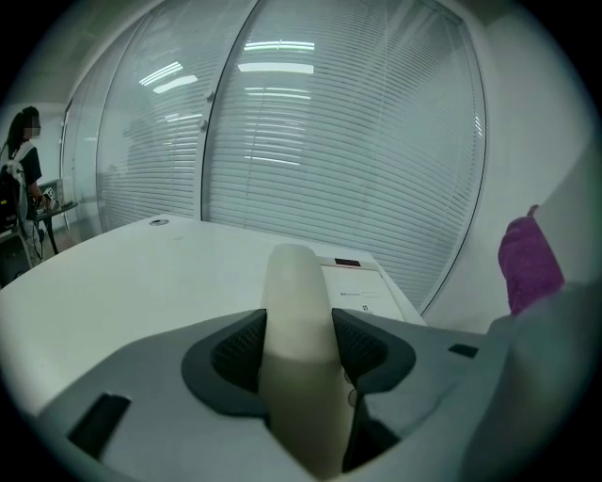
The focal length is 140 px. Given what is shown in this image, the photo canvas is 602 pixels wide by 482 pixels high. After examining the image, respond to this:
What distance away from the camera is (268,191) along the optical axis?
432 millimetres

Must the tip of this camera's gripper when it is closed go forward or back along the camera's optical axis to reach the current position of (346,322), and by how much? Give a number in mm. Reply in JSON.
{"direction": "back", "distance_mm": 37}

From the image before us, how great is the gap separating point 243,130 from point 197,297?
1.556ft

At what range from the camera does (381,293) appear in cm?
16.0

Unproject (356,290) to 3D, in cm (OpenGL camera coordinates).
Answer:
(6.5, -6.0, -15.7)

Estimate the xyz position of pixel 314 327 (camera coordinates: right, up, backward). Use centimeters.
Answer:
(0.8, -5.4, -8.0)

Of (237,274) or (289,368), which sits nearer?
(289,368)

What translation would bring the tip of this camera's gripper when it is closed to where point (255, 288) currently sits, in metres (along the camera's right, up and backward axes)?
(-0.080, -0.023, -0.102)

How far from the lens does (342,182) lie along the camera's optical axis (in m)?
0.408

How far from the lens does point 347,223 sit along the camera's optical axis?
17.77 inches

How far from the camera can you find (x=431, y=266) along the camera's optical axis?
1.587ft

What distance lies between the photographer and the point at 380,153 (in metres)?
0.366

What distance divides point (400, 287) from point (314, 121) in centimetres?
70.5

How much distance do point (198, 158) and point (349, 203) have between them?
1.689ft

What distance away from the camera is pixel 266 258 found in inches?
12.01

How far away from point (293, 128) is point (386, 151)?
29.1 cm

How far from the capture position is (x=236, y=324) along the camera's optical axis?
63 millimetres

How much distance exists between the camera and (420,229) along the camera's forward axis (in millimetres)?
435

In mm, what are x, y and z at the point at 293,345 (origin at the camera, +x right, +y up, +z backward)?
(-4, -61, -72)

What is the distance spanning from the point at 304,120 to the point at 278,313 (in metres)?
0.484

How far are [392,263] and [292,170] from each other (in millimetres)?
492

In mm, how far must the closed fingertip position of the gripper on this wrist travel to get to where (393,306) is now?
113

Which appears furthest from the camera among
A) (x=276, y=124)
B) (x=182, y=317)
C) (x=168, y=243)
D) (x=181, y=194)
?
(x=181, y=194)

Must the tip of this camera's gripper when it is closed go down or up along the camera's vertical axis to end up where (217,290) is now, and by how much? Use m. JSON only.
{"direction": "down", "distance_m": 0.022}

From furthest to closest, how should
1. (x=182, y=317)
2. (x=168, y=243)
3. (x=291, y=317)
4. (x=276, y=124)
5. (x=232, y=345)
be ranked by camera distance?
(x=276, y=124), (x=168, y=243), (x=182, y=317), (x=291, y=317), (x=232, y=345)

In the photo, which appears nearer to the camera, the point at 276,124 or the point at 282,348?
the point at 282,348

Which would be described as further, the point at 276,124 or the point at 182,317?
the point at 276,124
